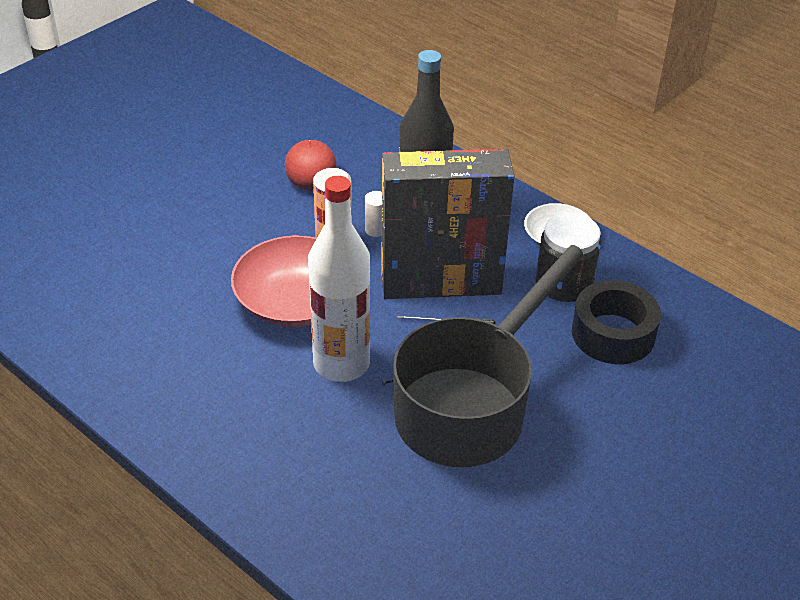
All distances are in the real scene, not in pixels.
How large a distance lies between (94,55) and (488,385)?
102.3 centimetres

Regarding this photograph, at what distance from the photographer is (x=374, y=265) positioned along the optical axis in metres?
1.740

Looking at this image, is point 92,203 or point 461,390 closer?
point 461,390

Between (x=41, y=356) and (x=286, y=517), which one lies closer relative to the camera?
(x=286, y=517)

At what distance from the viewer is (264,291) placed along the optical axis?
169.0 cm

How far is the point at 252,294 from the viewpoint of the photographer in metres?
1.675

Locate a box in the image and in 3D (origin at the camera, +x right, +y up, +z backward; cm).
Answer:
(445, 222), at (6.1, 10.4, -159.8)

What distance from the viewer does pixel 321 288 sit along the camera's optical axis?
1467mm

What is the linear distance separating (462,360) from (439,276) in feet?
0.477

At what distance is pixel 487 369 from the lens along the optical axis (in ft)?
5.168

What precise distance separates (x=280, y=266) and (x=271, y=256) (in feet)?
0.063

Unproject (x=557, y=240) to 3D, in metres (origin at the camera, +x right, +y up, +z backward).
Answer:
(0.214, 0.081, -1.629)

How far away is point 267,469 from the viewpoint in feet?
4.816

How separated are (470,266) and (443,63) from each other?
1676mm

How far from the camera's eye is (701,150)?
296.3 cm

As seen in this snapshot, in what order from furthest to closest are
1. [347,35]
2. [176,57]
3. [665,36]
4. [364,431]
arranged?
1. [347,35]
2. [665,36]
3. [176,57]
4. [364,431]

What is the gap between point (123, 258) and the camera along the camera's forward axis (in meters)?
1.741

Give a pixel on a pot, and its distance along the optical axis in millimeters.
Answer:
(468, 381), 1574 millimeters

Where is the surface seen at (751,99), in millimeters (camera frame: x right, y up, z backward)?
(919, 524, -3128)
